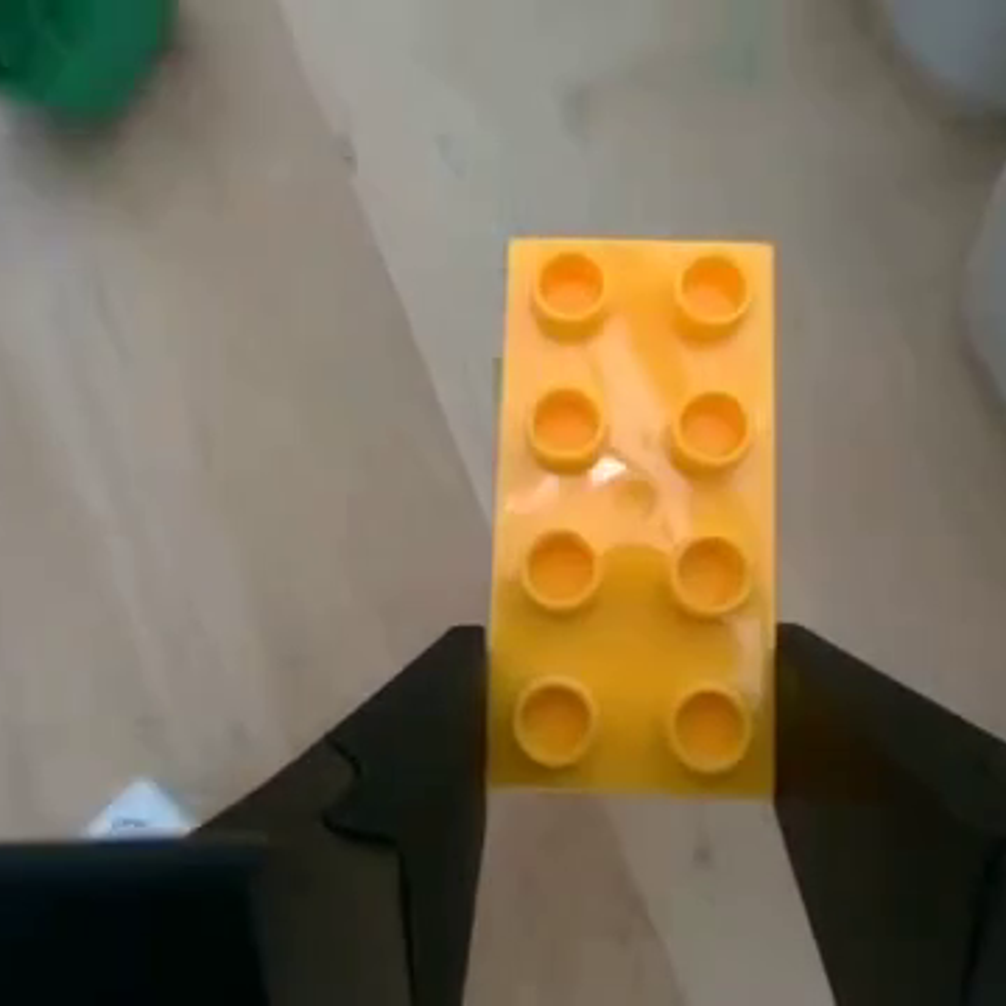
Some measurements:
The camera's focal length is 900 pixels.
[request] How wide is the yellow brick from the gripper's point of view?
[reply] 3 cm
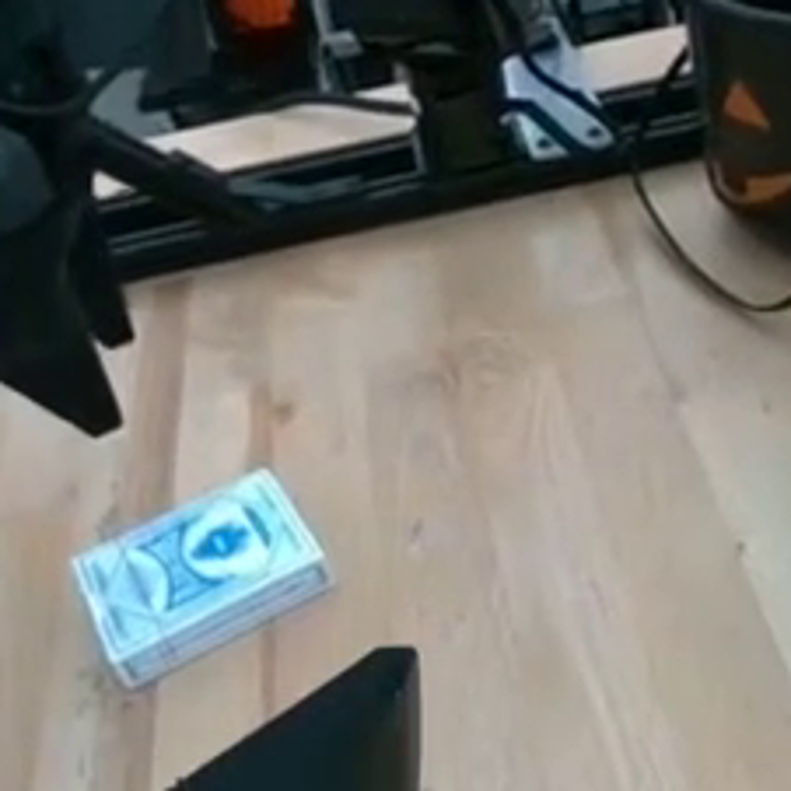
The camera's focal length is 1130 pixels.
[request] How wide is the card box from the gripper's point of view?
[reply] 9 cm
